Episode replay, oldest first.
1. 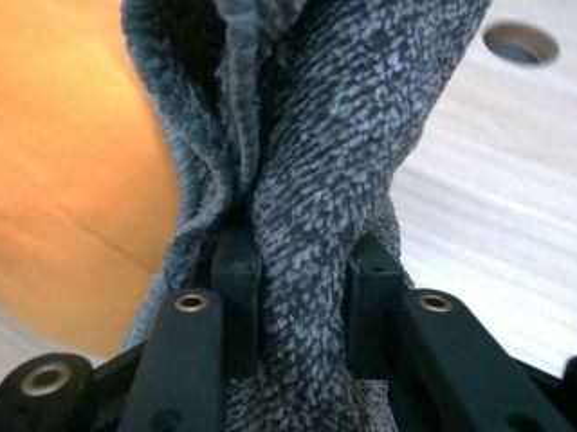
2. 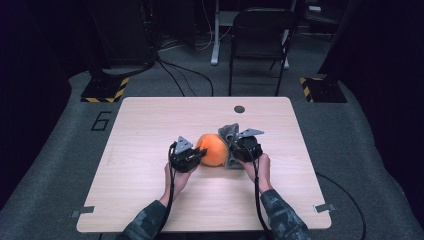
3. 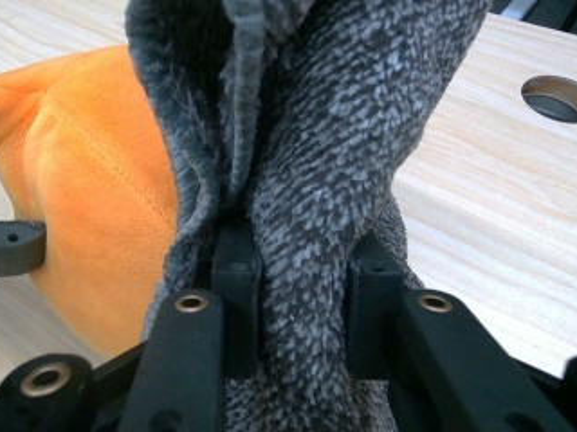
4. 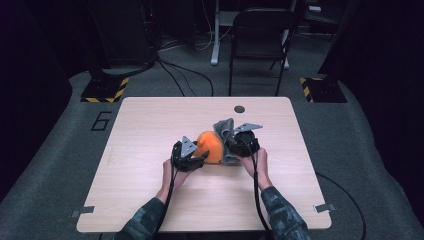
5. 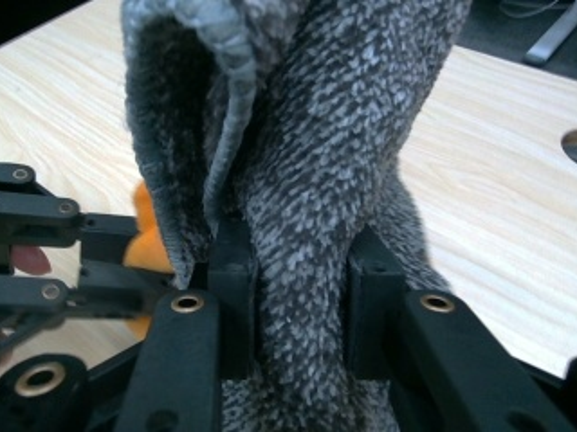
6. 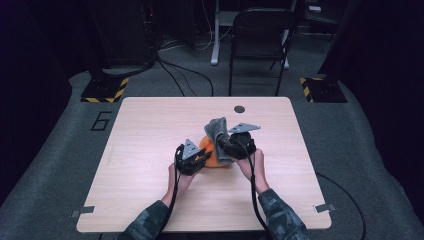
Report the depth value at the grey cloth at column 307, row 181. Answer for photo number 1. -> Somewhere near 74 mm.
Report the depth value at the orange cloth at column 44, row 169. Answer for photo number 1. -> That's 98 mm.
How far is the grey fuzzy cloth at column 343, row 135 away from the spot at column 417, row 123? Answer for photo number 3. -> It's about 15 mm.
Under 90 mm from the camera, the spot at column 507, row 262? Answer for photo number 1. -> No
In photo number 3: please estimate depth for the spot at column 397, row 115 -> 73 mm.
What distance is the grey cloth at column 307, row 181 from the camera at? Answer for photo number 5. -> It's about 75 mm away.
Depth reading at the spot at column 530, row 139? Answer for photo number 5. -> Maybe 322 mm.
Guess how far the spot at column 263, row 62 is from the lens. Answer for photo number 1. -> Depth: 74 mm.
